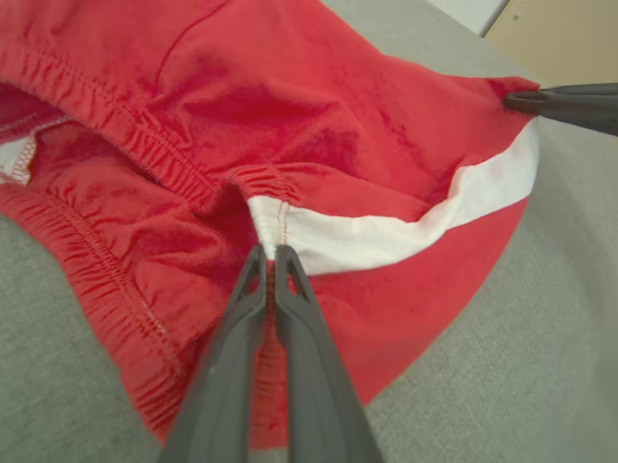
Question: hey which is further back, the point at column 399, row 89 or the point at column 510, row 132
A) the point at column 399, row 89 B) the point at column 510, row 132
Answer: B

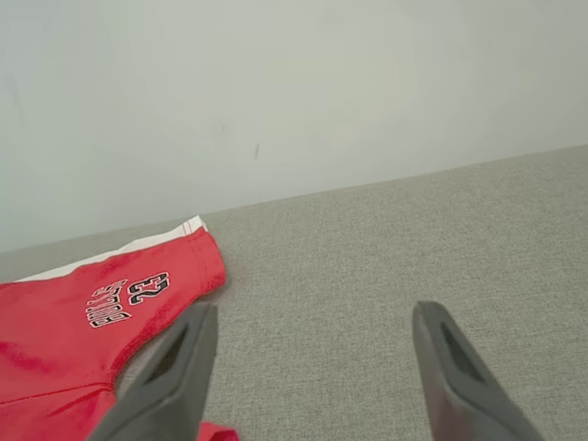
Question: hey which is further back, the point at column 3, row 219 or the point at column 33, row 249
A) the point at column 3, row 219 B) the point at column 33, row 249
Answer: A

